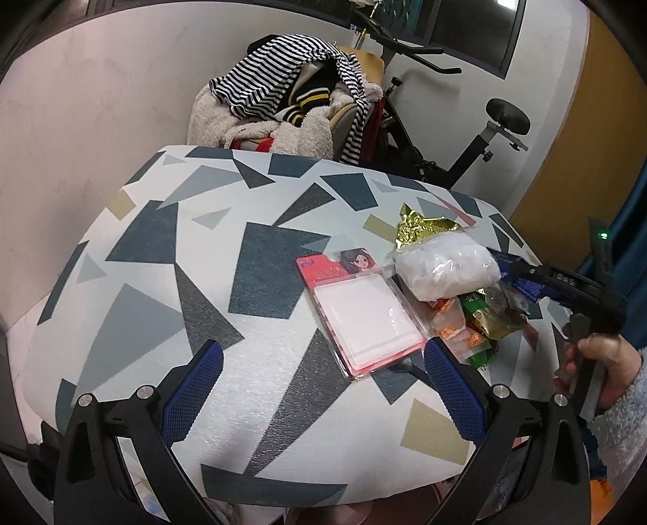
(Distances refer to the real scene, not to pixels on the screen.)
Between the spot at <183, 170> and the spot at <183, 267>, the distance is 26 cm.
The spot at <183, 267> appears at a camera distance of 26 cm.
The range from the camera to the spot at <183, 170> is 40 cm.
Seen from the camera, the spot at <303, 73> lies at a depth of 60 cm.
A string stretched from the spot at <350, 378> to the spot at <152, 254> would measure 27 cm.
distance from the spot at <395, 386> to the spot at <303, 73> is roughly 82 cm
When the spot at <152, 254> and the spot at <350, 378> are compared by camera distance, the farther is the spot at <152, 254>.
